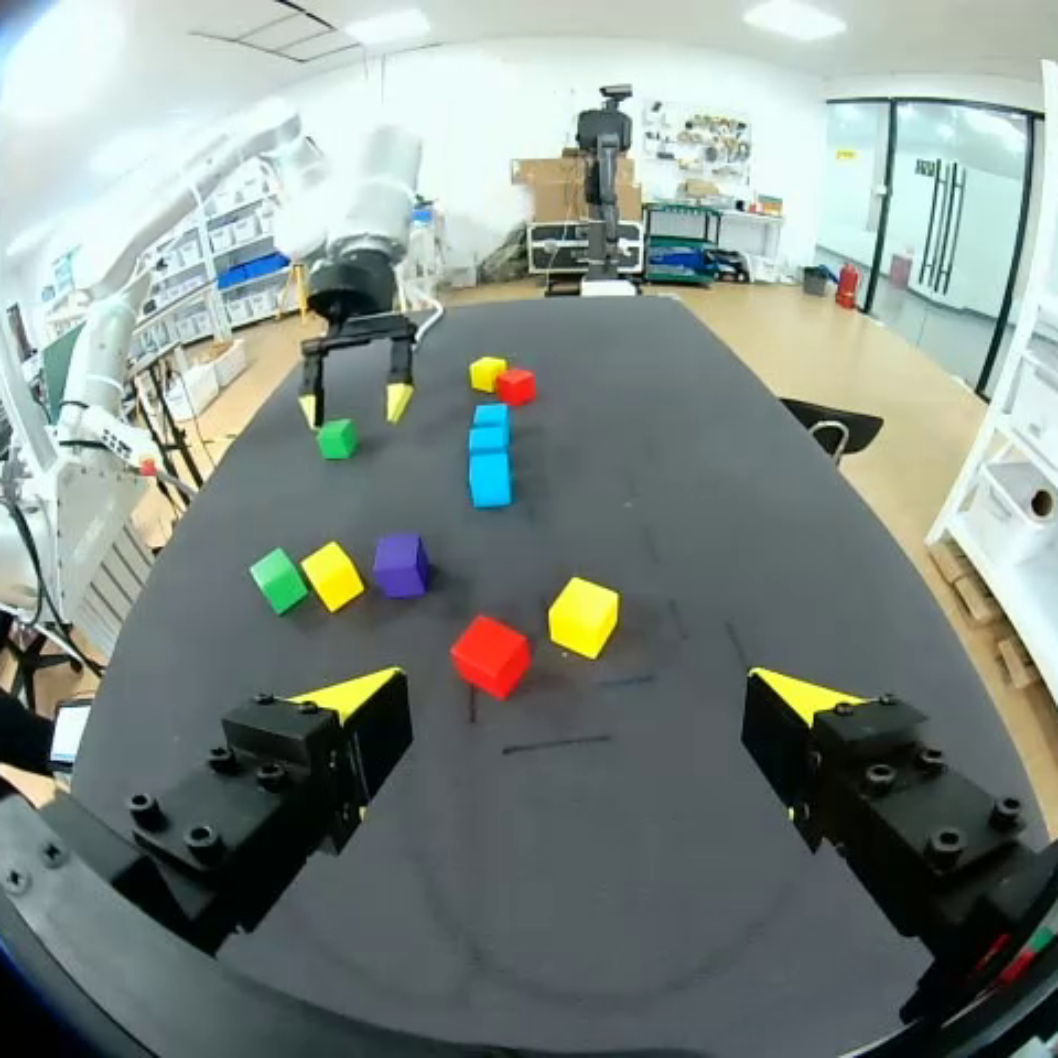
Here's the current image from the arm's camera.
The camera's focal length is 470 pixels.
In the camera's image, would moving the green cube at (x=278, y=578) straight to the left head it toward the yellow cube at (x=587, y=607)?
no

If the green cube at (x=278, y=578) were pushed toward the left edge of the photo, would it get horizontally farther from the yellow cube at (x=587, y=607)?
yes

